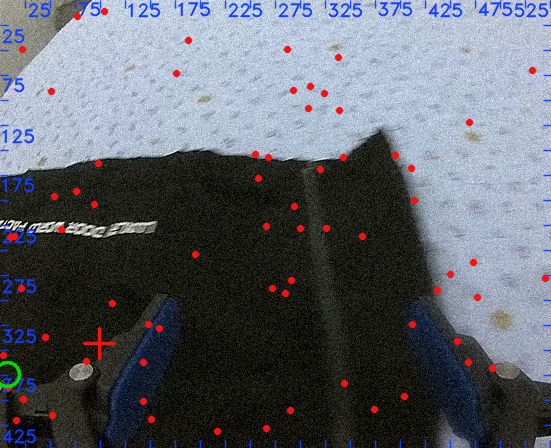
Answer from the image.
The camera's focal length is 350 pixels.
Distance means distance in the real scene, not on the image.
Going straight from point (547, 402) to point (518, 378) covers 1.1 cm.
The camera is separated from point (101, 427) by 5.9 cm.
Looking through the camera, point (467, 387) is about 6.7 cm away.
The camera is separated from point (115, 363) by 7.7 cm.
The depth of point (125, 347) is 8.4 cm.
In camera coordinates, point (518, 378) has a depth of 6.4 cm.
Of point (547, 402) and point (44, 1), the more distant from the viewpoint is point (44, 1).
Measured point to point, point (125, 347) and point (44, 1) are 163.8 cm apart.
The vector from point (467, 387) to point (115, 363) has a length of 8.6 cm.
